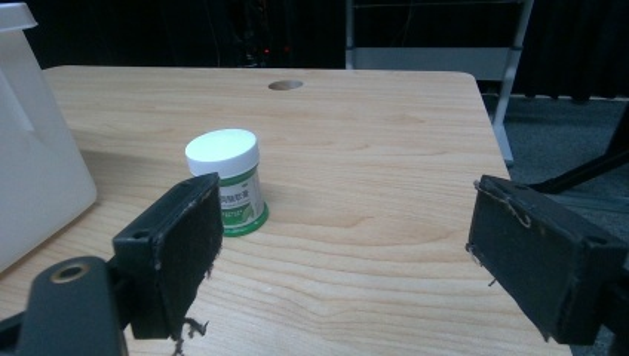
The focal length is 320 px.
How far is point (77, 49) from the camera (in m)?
1.813
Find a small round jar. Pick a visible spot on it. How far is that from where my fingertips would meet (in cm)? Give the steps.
Where the fingertips would meet: at (339, 196), depth ~ 11.2 cm
Small round jar: at (221, 152), depth ~ 17.7 cm
Ahead = object depth - fingertip depth = 17.7 - 11.2 = 6.5 cm
Right of the fingertips ~ -5.9 cm
Down from the fingertips ~ -2.1 cm
Total distance = sqrt(ahead**2 + right**2 + down**2) = sqrt(6.5**2 + (-5.9)**2 + (-2.1)**2) = 9.0 cm
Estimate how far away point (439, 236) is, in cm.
18.7
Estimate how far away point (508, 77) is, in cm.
143.9
